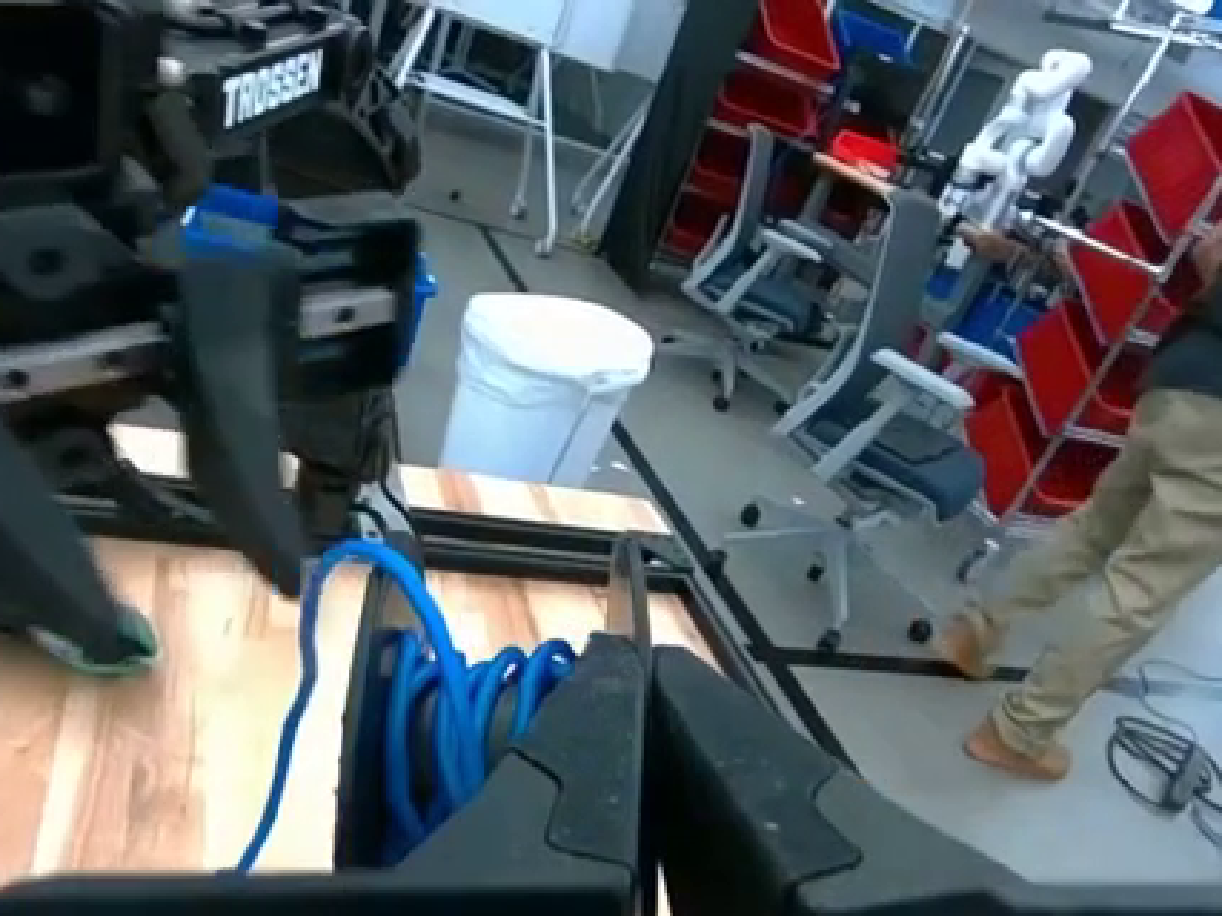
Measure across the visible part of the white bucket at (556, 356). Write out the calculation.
Real span ≈ 36.5 cm
Edges: (459, 376), (623, 401)
Span in the image = √((623 - 459)² + (401 - 376)²) = 166 px
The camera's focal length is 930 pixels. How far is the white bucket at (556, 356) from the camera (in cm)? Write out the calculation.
Distance = focal length · real span / span in the image = 930 · 36.5 / 166 = 204.5 cm
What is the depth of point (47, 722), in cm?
57.2
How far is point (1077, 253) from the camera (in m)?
2.90
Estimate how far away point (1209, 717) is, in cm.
283.6
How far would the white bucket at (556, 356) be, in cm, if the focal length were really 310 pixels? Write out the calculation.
Distance = focal length · real span / span in the image = 310 · 36.5 / 166 = 68.2 cm
